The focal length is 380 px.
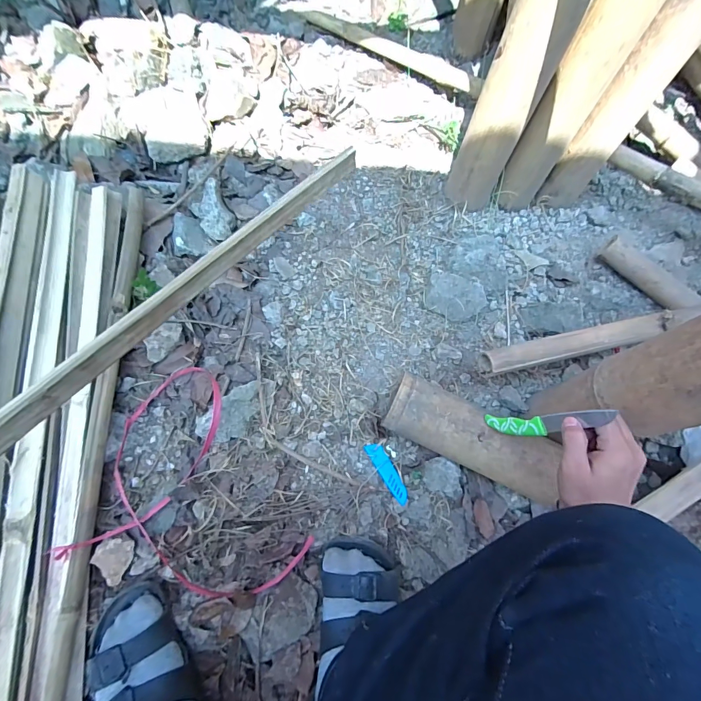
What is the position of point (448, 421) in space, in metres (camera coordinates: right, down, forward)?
(0.138, 0.101, 0.537)

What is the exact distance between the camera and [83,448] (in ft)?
1.705

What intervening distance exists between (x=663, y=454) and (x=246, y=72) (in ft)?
3.706

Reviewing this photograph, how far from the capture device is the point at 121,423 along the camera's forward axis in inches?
23.02

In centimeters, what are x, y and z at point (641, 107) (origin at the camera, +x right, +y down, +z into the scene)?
(45.0, -37.5, 58.8)

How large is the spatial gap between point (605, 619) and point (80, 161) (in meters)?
0.993

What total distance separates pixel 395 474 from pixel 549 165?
60.0cm

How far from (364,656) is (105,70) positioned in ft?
3.671

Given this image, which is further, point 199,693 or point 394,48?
point 394,48

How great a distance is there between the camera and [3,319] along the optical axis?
53.2cm

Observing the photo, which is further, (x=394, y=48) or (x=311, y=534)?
(x=394, y=48)

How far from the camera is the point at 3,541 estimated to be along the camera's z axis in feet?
1.518

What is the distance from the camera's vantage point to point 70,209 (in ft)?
1.970

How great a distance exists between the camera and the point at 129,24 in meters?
0.846

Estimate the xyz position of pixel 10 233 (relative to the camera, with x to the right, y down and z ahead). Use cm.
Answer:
(-50.8, -17.4, 56.9)

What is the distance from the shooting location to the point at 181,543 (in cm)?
52.3

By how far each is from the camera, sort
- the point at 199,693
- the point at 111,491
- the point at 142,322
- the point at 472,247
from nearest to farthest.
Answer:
the point at 142,322 < the point at 199,693 < the point at 111,491 < the point at 472,247

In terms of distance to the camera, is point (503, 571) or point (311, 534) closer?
point (503, 571)

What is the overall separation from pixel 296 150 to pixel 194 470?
664 mm

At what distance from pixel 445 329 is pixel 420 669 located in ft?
1.570

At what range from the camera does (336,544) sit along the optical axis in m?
0.519

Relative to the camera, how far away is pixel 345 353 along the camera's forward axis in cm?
65.5

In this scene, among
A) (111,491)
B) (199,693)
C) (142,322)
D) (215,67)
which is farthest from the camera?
(215,67)
